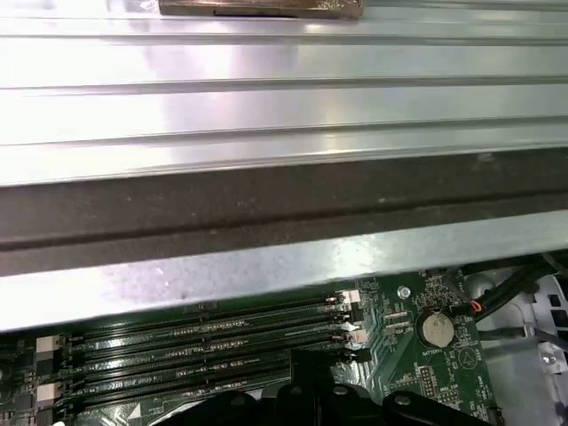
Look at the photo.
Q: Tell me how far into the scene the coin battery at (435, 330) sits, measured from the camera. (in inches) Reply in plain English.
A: From where the picture was taken, the coin battery at (435, 330) is about 8.0 in away.
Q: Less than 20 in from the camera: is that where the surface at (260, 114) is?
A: Yes.
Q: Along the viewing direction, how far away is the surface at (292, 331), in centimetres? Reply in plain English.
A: Along the camera's viewing axis, the surface at (292, 331) is 19.2 cm out.
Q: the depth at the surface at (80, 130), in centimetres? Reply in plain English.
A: From where the picture was taken, the surface at (80, 130) is about 22.4 cm away.
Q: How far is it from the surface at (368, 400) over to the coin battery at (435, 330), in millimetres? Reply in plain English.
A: Between the surface at (368, 400) and the coin battery at (435, 330), the distance is 117 mm.
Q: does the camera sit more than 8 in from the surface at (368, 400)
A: No.
